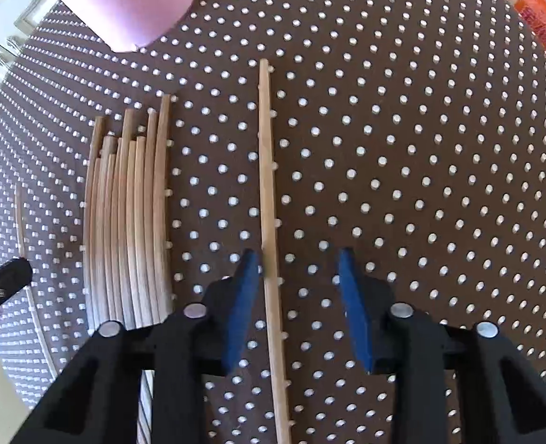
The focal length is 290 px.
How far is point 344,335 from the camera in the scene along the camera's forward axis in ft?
0.425

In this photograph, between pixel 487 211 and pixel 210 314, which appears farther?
pixel 487 211

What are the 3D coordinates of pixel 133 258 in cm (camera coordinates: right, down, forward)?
(-7.8, 2.2, 14.9)

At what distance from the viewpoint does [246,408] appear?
13.5cm

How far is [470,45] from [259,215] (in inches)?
6.32

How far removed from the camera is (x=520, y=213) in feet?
0.373

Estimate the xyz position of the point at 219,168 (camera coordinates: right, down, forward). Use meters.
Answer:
(-0.027, -0.027, 0.144)

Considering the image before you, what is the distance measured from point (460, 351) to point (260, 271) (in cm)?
9.2

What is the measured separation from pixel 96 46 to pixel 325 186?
21.1 cm

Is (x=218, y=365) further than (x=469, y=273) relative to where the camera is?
No

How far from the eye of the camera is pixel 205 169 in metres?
0.146

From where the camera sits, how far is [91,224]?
0.504ft

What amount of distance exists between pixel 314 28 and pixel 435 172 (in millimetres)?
106

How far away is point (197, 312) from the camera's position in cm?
8.2

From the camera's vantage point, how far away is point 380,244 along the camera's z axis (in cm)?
12.8

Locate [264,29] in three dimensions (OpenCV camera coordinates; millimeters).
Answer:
(-7, -113, 144)

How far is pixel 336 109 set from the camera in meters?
0.135

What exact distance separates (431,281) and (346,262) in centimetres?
5.4

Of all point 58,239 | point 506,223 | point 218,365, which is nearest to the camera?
point 218,365

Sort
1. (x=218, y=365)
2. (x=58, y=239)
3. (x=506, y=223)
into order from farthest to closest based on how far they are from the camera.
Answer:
1. (x=58, y=239)
2. (x=506, y=223)
3. (x=218, y=365)

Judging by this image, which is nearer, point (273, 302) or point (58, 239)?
point (273, 302)

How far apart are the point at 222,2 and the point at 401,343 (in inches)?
8.20

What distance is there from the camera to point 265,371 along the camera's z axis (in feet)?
0.443
